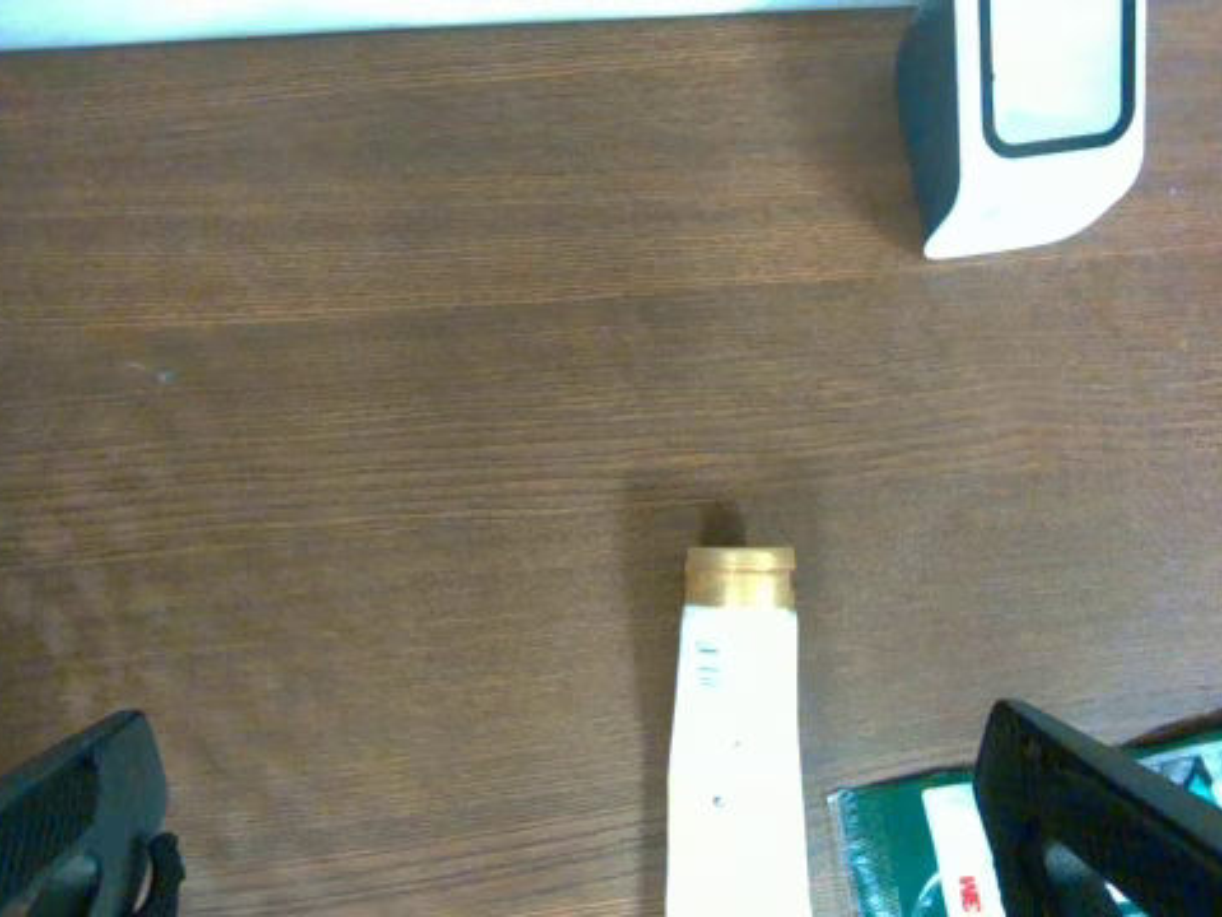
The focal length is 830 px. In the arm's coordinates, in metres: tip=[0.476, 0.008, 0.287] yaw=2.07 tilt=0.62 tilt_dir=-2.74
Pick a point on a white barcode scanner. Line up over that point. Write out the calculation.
White barcode scanner: at (1017, 67)
Where the gripper would land: (529, 631)
Gap right in the image ≈ 0.206 m
Gap up in the image ≈ 0.246 m
Image right, in the arm's axes = (cos(yaw), sin(yaw)) = (cos(2.07), sin(2.07)) = (-0.479, 0.878)
Image up, in the arm's axes = (-sin(yaw), cos(yaw)) = (-0.878, -0.479)
Move = gap right × image right + gap up × image up = 0.206 × (-0.479, 0.878) + 0.246 × (-0.878, -0.479) = (-0.315, 0.063) m
Goal = tip + move = (0.476, 0.008) + (-0.315, 0.063) = (0.161, 0.071) m
Distance to move = √((-0.315)² + 0.063²) = 0.321 m
Lined up to begin with (within 0.02 m)? 0.321 ≥ 0.02, so no
